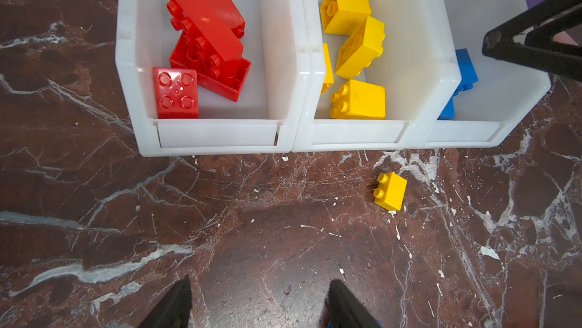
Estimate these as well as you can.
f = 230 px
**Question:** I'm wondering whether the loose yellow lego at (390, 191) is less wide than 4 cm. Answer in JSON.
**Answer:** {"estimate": true}

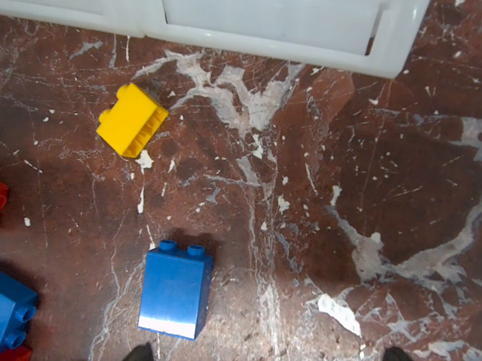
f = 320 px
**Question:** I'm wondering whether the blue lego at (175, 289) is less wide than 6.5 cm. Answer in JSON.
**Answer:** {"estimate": true}

